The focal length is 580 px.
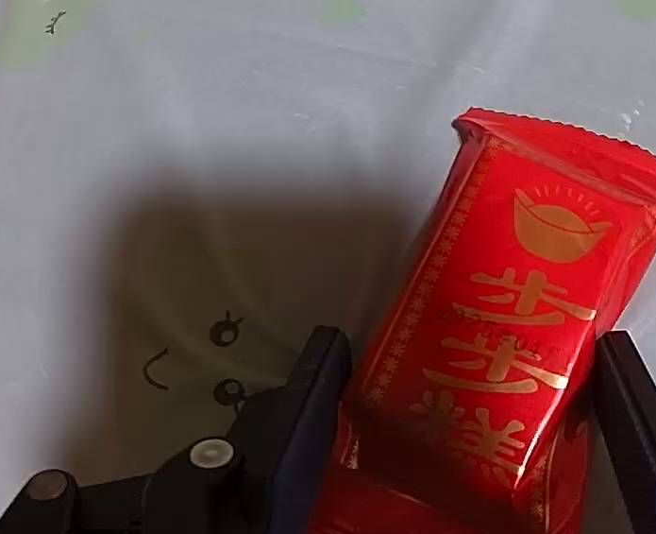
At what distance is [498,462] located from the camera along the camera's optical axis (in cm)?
9.7

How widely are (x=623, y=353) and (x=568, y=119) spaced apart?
7.0cm

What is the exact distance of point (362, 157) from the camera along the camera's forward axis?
0.144m

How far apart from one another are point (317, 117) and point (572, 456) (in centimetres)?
10.3

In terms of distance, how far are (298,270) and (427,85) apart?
0.198 ft

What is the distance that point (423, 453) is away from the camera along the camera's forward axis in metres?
0.101

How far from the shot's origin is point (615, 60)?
142mm

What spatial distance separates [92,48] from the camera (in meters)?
0.174

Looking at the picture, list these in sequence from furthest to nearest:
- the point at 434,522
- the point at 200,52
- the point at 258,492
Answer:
1. the point at 200,52
2. the point at 434,522
3. the point at 258,492

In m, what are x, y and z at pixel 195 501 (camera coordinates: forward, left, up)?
(0.075, 0.020, -0.032)

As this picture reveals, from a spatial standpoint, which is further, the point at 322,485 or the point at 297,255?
the point at 297,255

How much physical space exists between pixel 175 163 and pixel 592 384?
0.116 m

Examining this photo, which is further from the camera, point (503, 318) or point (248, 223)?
point (248, 223)

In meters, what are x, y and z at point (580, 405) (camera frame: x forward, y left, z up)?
(0.102, -0.047, -0.028)

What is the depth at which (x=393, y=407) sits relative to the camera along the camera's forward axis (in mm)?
105

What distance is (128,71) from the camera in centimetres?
16.7

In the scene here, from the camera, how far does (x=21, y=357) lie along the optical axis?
14.0 centimetres

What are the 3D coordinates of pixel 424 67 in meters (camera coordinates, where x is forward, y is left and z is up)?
(0.151, -0.025, 0.054)

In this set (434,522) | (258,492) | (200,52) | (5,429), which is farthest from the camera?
(200,52)

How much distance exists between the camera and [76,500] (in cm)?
8.0

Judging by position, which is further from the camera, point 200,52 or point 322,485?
point 200,52

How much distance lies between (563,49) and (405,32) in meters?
0.046

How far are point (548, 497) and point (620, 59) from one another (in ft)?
0.397
